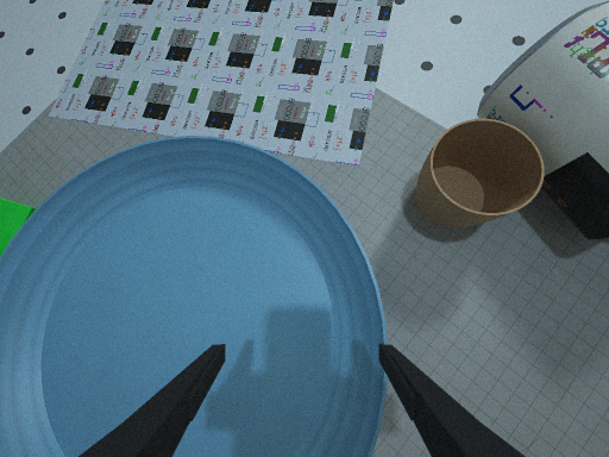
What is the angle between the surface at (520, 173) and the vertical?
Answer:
3 degrees.
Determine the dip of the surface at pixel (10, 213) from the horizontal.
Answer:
0 degrees.
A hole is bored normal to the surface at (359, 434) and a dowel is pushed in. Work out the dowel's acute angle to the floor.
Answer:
43 degrees.
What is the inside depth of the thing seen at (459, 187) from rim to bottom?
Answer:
4.6 centimetres.
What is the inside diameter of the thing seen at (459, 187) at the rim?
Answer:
5.4 centimetres.
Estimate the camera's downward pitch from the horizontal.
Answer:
75 degrees.
